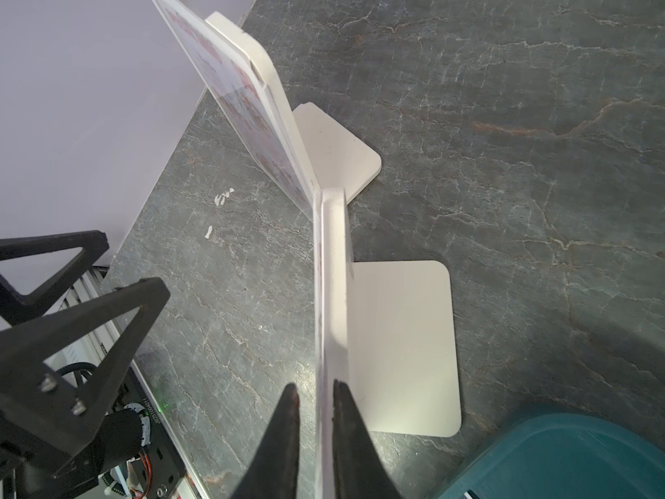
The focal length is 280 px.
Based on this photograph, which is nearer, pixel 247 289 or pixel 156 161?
pixel 247 289

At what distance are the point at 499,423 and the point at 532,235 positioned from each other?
6.14 inches

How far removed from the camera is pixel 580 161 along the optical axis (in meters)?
0.259

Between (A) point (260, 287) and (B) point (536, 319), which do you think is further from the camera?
(A) point (260, 287)

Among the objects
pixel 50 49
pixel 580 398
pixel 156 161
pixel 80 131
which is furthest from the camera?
pixel 156 161

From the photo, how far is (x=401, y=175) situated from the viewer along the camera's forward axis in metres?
0.314

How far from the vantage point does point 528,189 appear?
0.887 feet

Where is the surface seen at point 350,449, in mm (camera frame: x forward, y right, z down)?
(70, 4, 46)

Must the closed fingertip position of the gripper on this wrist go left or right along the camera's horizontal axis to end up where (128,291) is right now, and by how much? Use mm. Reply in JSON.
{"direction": "left", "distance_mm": 102}

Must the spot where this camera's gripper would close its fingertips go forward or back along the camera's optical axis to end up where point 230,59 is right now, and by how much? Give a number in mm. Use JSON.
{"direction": "forward", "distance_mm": 53}

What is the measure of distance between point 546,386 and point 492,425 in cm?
5.3

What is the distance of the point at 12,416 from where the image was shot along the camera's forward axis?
9.9 centimetres

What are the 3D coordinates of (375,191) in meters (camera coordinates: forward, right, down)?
(0.322, 0.048, -0.062)

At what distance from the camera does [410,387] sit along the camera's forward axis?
11.01 inches

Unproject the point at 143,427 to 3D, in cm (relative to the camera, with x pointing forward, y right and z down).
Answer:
(38.3, -26.9, 23.5)

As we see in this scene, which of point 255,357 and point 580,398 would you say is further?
point 255,357

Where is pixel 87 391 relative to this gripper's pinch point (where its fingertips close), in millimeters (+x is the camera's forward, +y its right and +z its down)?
(28, -109, 14)

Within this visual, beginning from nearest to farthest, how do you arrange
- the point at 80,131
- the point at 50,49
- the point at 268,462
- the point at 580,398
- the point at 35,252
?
the point at 268,462 < the point at 35,252 < the point at 580,398 < the point at 50,49 < the point at 80,131

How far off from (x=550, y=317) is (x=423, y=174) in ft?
0.542

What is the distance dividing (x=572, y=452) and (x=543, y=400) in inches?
1.34

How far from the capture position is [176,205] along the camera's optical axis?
0.444m

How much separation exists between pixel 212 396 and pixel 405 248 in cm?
30.8

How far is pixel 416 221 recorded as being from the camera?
0.989 ft

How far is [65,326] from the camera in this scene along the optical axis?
4.61 inches

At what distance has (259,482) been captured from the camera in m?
0.060

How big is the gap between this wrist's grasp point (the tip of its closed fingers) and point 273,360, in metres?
0.265

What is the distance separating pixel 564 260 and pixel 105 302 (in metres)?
0.334
